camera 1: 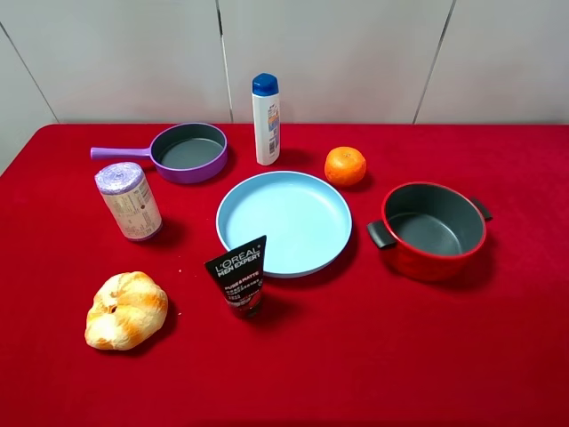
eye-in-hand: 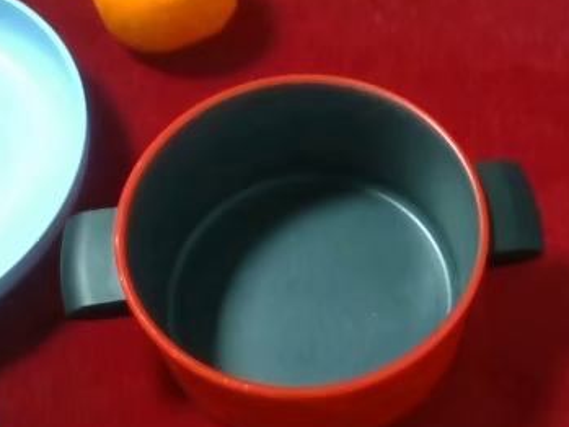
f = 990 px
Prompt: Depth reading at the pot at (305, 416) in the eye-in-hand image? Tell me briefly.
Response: That's 36.6 cm.

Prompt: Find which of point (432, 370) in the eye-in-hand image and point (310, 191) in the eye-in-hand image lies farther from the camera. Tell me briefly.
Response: Point (310, 191) in the eye-in-hand image is farther.

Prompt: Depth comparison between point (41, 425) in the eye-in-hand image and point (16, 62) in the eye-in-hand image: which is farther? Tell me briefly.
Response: That's point (16, 62) in the eye-in-hand image.

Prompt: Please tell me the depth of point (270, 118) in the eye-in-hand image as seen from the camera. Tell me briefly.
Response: Roughly 43.6 cm.

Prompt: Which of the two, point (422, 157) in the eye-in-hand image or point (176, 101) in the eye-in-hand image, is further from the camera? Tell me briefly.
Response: I'd go with point (176, 101) in the eye-in-hand image.

